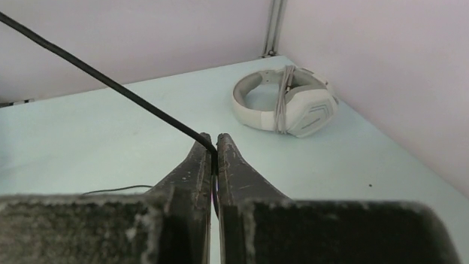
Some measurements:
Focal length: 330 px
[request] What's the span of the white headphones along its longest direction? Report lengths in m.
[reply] 0.209 m.
